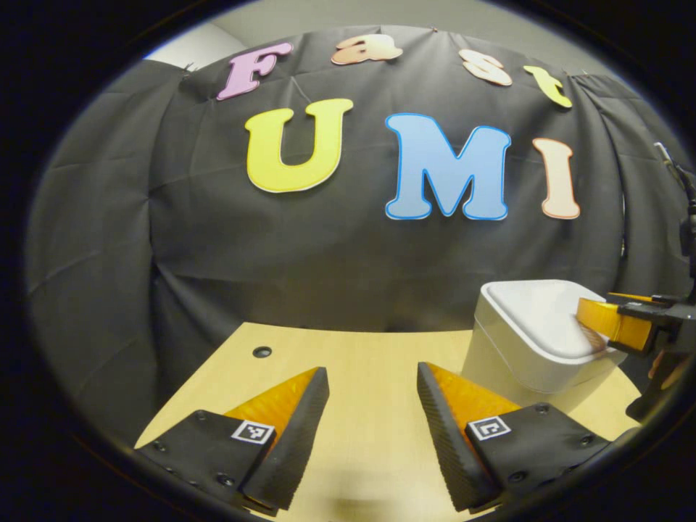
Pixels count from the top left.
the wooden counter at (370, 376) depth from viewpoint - 49cm
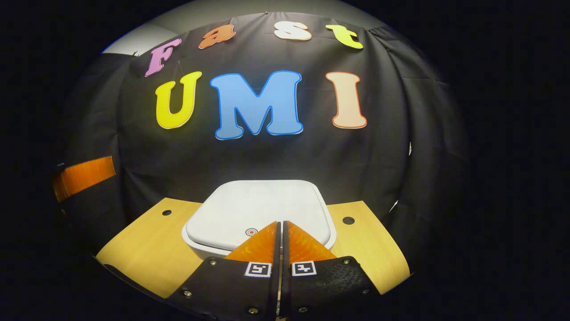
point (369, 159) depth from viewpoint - 56cm
